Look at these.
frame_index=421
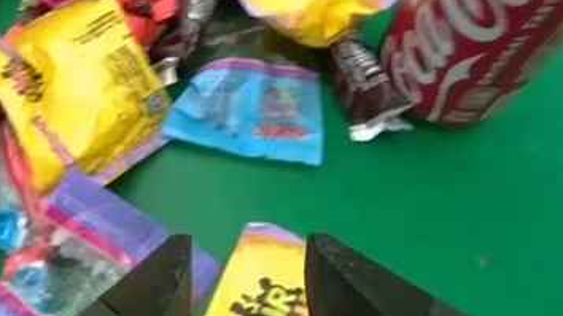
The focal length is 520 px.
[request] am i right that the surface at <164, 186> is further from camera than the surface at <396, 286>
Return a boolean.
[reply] true
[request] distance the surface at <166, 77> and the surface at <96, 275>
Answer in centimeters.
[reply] 9.2 centimeters
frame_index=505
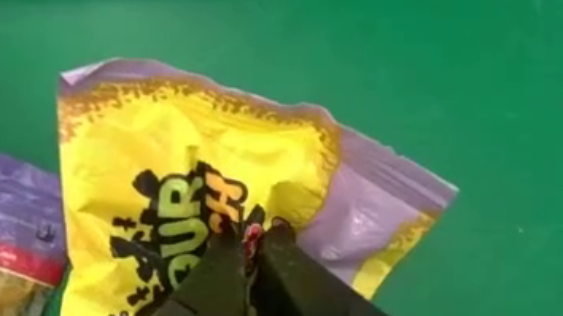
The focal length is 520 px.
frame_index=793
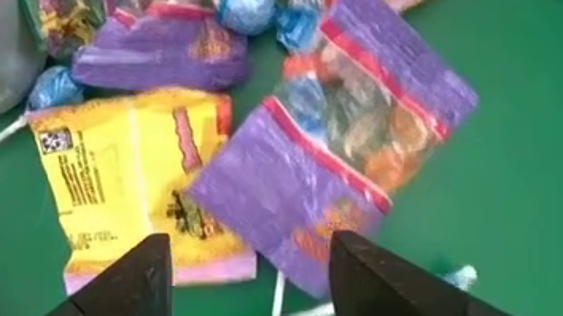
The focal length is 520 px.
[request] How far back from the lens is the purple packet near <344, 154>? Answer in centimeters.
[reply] 19.2 centimeters
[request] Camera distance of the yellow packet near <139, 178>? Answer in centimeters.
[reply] 19.2 centimeters
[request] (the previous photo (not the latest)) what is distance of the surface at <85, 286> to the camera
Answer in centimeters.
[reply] 9.5 centimeters
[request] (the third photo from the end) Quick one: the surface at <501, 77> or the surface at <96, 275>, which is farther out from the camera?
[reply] the surface at <501, 77>
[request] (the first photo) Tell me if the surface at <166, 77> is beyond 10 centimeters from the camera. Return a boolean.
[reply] true
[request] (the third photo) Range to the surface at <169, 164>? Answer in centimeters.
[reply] 19.1 centimeters
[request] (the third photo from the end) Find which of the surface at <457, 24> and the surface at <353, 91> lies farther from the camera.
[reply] the surface at <353, 91>
